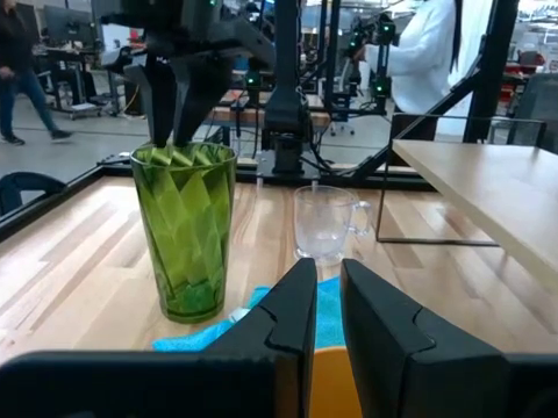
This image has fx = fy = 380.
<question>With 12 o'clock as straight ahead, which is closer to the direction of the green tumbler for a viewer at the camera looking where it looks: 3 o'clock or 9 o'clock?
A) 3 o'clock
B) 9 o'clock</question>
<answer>B) 9 o'clock</answer>
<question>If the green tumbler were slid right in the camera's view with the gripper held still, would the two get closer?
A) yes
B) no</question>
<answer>A) yes</answer>
